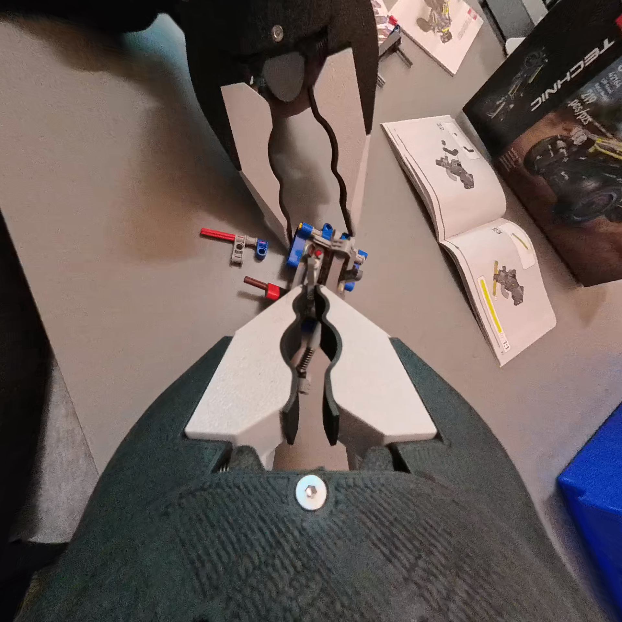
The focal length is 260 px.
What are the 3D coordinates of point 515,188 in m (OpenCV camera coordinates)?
(0.240, -0.144, 0.306)

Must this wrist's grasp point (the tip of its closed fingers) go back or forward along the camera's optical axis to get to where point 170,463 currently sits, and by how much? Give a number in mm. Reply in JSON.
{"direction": "back", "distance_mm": 95}

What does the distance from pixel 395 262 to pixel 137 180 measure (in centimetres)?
21.3

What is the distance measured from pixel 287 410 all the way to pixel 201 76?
17.4cm

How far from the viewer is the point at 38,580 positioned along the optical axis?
0.137 meters

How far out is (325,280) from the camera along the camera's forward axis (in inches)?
6.99

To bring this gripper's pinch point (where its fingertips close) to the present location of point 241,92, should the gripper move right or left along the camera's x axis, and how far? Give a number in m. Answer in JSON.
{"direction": "left", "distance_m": 0.038}

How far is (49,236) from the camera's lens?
0.161 meters

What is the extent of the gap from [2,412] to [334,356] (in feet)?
0.566

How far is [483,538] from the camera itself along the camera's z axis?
44 millimetres

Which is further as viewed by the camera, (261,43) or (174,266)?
(174,266)

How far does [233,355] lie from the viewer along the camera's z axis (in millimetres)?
86

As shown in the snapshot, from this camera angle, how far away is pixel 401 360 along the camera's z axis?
0.279 feet

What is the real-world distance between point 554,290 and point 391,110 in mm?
272

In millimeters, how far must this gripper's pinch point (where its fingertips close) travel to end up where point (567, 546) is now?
333

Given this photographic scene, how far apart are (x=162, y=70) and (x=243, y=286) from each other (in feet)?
0.606

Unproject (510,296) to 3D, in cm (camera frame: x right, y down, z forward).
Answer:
(20.4, -1.5, 26.7)

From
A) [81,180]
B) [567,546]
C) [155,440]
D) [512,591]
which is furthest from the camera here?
[567,546]

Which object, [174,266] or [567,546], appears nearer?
[174,266]

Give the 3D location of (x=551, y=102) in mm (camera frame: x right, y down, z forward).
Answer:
(229, -198, 248)

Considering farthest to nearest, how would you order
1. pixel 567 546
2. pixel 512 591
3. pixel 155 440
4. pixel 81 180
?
pixel 567 546 → pixel 81 180 → pixel 155 440 → pixel 512 591

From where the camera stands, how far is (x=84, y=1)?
0.180 metres

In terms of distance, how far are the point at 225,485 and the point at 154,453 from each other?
0.021m

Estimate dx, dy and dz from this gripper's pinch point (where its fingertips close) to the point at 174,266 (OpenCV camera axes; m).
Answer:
(-0.095, -0.017, 0.028)

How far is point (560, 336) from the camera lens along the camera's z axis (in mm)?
287

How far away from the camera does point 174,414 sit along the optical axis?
68 mm

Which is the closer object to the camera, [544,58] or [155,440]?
[155,440]
